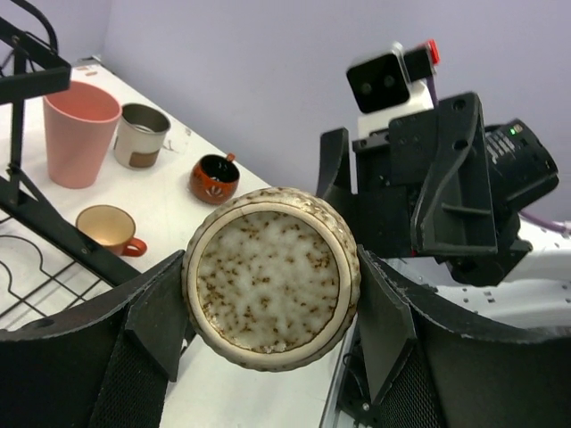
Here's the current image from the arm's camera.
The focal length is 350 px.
The estimated depth of pixel [553, 78] from the camera is 0.541 metres.
Of the cup at [269, 276] and pixel [545, 250], the one farther from the camera is pixel [545, 250].
Looking through the camera, pixel [212, 203] is about 0.595 metres away.
